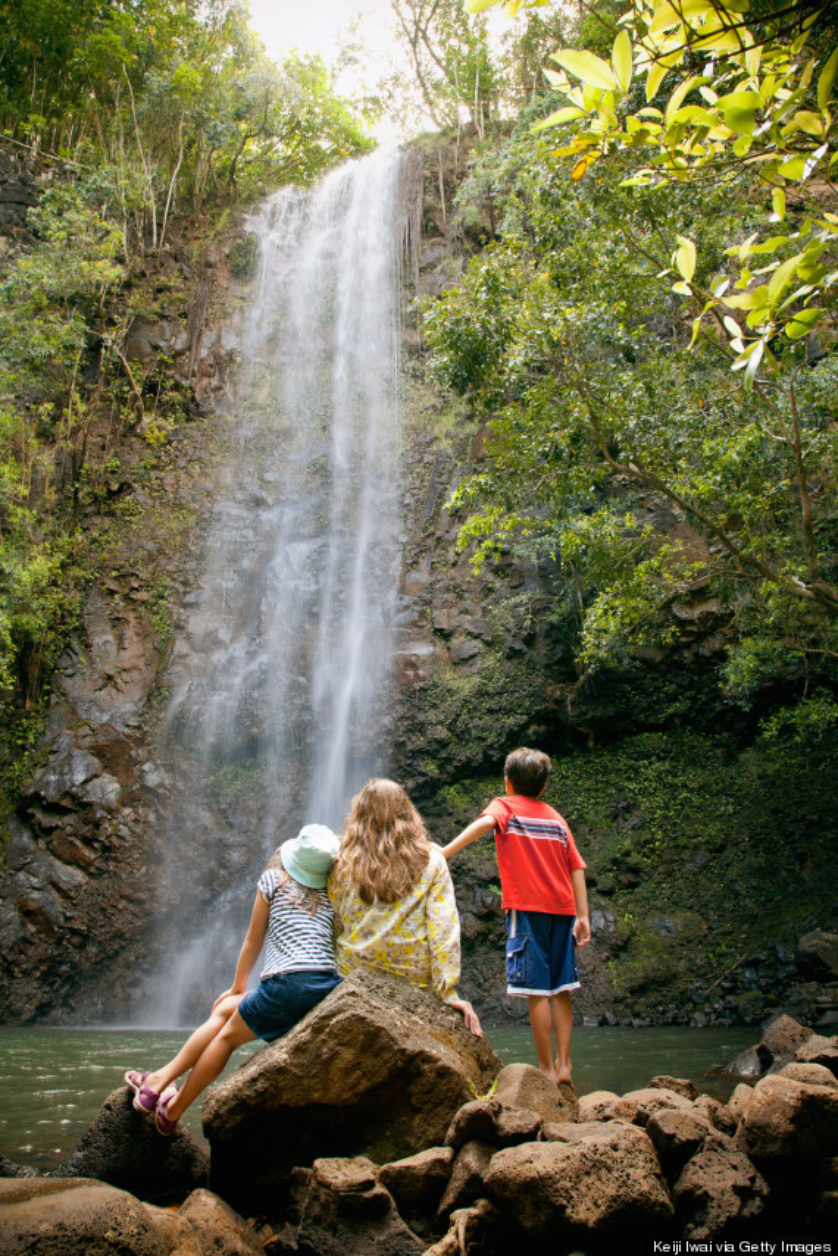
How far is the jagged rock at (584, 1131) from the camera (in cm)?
247.1
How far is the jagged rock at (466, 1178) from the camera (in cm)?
250.2
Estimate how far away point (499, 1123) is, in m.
2.57
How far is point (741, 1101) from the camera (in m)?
2.86
